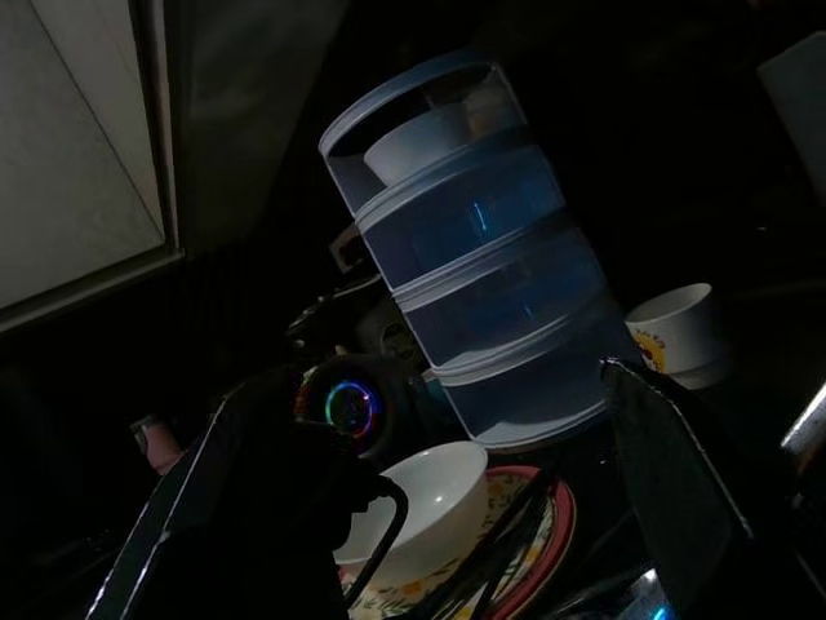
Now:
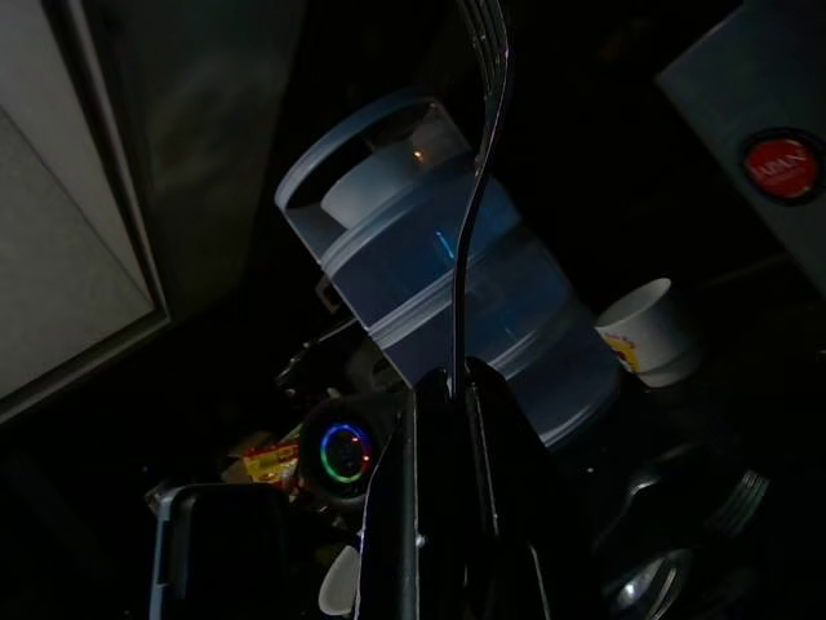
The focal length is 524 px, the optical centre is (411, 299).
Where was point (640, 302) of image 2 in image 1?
[677, 304]
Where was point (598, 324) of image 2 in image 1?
[629, 320]
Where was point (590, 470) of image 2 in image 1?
[602, 462]
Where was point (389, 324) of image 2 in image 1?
[414, 289]
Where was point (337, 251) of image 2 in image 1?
[373, 207]
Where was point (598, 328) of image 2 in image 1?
[629, 323]
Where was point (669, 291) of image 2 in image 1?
[708, 296]
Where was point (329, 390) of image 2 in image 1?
[337, 347]
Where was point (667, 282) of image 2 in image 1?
[708, 287]
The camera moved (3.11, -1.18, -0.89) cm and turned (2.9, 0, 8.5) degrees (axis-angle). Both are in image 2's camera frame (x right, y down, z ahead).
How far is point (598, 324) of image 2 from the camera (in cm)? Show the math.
Match in image 1: (629, 320)
Lens distortion: small
Without the rotation = (629, 320) rotated by (-2.9, 0, -8.5) degrees = (632, 314)
Parallax in x = 632 − 598 = 34 px
Pixels from centre = 632 − 411 = 221 px
Depth = (focal length × move right − pixels from centre × move ahead) / parallax = (524 × 3.11 − 221 × (-0.89)) / 34 = (1629.64 − (-196.69)) / 34 = 1826.33 / 34 = 53.7 cm
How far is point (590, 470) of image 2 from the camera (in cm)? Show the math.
Match in image 1: (602, 462)
Lens distortion: small
Without the rotation = (602, 462) rotated by (-2.9, 0, -8.5) degrees = (629, 461)
Parallax in x = 629 − 590 = 39 px
Pixels from centre = 629 − 411 = 218 px
Depth = (focal length × move right − pixels from centre × move ahead) / parallax = (524 × 3.11 − 218 × (-0.89)) / 39 = (1629.64 − (-194.02)) / 39 = 1823.66 / 39 = 46.8 cm
